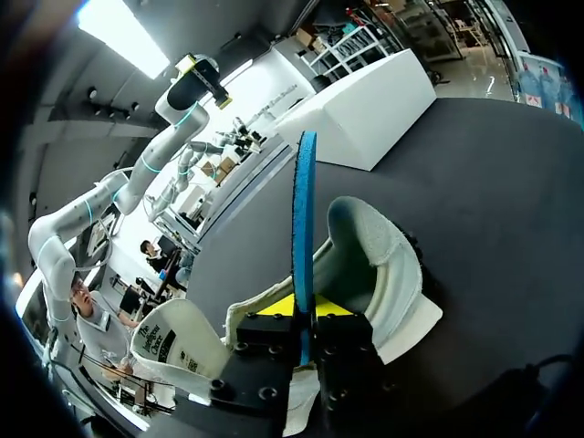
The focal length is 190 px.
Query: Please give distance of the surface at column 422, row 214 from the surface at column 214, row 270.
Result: About 22.1 in, straight-line.
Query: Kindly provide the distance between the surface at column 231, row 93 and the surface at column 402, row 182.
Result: I get 189.3 in.
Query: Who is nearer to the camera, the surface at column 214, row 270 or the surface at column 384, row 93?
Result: The surface at column 384, row 93.
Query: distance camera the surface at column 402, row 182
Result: 9.8 in, roughly.
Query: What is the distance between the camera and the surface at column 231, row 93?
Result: Around 137.1 in.
